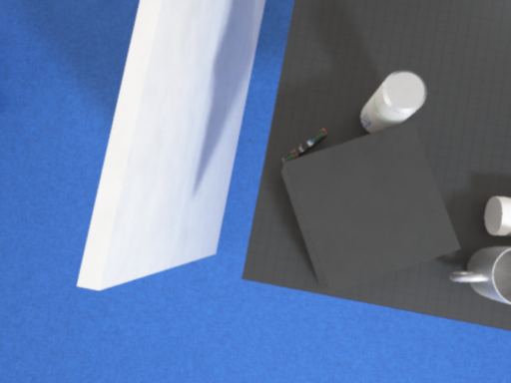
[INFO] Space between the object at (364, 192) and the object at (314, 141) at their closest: 5 mm
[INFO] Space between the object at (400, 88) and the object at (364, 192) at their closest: 4 mm
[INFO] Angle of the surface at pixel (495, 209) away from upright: 0 deg
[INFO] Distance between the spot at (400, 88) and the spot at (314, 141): 141 mm
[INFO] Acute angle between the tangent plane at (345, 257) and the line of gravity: 90 deg
